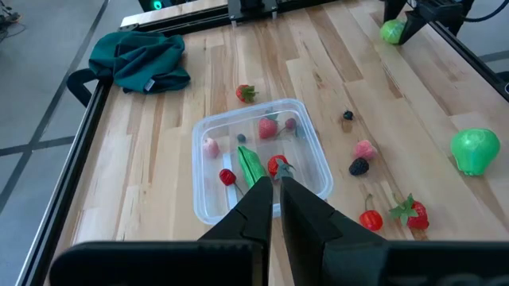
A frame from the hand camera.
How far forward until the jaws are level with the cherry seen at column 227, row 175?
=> 258 mm.
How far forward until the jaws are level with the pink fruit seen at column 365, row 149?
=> 260 mm.
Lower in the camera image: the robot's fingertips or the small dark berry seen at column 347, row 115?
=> The robot's fingertips.
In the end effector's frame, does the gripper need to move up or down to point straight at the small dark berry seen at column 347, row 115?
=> Down.
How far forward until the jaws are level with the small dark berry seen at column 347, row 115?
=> 334 mm.
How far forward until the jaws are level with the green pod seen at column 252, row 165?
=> 263 mm.
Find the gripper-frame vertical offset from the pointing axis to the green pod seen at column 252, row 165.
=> Down: 108 mm.
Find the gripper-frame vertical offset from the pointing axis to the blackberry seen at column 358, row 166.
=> Down: 98 mm.
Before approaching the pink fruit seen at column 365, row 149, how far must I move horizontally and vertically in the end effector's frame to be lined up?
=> Right: 151 mm, down: 81 mm.
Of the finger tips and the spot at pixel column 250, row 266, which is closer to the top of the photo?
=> The finger tips.
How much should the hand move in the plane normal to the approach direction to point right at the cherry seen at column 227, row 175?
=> Left: 55 mm, down: 123 mm.
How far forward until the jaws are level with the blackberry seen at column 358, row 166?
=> 240 mm.
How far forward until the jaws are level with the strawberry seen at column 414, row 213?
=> 168 mm.
